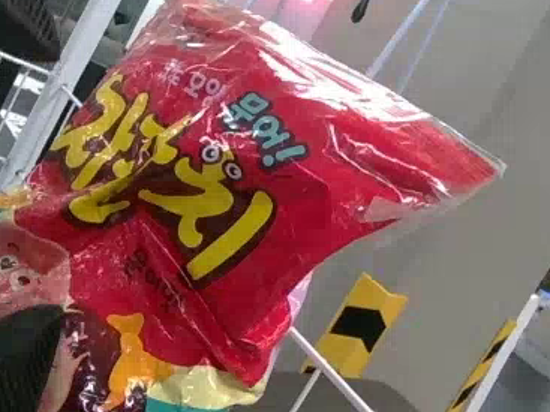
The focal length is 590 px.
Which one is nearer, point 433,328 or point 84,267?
point 84,267

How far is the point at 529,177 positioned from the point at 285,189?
151.5 centimetres

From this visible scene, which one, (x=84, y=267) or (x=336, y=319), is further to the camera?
(x=336, y=319)

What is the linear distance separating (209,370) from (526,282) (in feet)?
6.019

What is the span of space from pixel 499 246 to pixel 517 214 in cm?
10.0

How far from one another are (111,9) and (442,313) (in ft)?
4.549

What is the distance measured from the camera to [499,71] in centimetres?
131.0

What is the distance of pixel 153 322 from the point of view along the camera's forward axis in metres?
0.190

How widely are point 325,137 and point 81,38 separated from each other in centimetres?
31.9

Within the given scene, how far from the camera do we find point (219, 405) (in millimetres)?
198

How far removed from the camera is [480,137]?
1333 millimetres

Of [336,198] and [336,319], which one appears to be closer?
[336,198]

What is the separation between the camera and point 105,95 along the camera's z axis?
0.239m

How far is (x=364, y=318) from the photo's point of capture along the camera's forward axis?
4.723 ft

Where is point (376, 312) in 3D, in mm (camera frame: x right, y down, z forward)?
(246, 257, 1437)

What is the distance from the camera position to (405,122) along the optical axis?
0.625 ft

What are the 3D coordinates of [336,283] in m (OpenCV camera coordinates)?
(0.157, 0.198, 1.519)

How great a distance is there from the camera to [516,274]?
1.766 meters

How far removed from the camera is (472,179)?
18.7cm

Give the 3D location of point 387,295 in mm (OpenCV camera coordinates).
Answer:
(270, 215, 1425)

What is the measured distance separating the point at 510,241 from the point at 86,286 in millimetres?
1627
